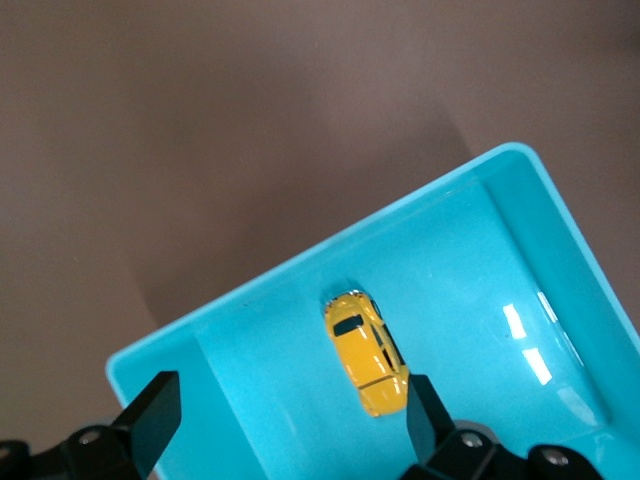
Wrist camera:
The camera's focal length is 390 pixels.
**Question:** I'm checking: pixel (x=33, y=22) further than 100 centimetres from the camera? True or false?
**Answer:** false

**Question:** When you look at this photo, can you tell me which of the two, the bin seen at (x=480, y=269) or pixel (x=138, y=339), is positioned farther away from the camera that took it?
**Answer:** pixel (x=138, y=339)

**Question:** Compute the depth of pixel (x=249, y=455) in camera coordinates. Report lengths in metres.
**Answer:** 0.361 metres

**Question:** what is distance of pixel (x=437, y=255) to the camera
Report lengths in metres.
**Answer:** 0.319 metres

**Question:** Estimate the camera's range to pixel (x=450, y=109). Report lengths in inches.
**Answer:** 12.1 inches

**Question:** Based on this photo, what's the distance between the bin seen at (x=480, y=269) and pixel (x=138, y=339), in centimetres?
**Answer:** 33.3 centimetres

